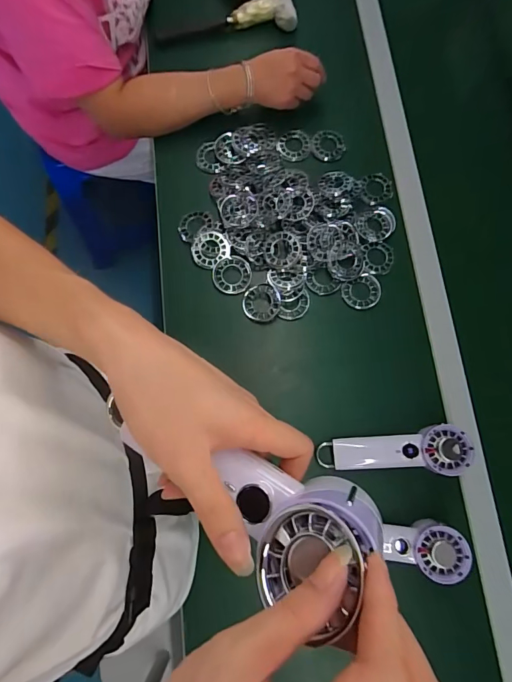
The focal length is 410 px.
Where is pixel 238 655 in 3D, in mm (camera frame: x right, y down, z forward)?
(-7, 126, 165)

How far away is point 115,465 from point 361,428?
0.356 m

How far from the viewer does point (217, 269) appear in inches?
25.64

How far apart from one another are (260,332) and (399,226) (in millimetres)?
282

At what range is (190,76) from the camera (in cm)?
66.3

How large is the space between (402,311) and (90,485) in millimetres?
498

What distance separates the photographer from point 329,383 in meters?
0.602

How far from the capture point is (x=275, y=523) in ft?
0.704

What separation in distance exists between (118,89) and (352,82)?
98.7cm

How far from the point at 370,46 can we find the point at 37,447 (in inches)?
59.15

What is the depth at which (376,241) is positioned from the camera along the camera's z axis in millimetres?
657

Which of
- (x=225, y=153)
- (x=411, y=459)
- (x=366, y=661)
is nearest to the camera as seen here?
(x=366, y=661)

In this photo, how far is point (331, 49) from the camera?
1325 millimetres

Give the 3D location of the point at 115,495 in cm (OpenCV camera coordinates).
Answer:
(-10.8, 11.9, 31.8)

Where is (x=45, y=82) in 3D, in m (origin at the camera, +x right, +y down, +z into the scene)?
(-0.328, -0.401, 0.642)

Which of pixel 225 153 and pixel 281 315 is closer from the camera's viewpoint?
pixel 281 315

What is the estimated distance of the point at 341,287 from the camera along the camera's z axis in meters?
0.642

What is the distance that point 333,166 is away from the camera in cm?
70.1

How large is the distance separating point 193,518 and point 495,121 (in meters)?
1.269

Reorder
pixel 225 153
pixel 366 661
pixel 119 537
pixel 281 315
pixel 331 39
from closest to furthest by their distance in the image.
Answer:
pixel 366 661 < pixel 119 537 < pixel 281 315 < pixel 225 153 < pixel 331 39

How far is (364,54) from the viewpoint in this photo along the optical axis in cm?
130.4

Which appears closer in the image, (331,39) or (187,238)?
(187,238)

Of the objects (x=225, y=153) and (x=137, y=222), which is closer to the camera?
(x=225, y=153)
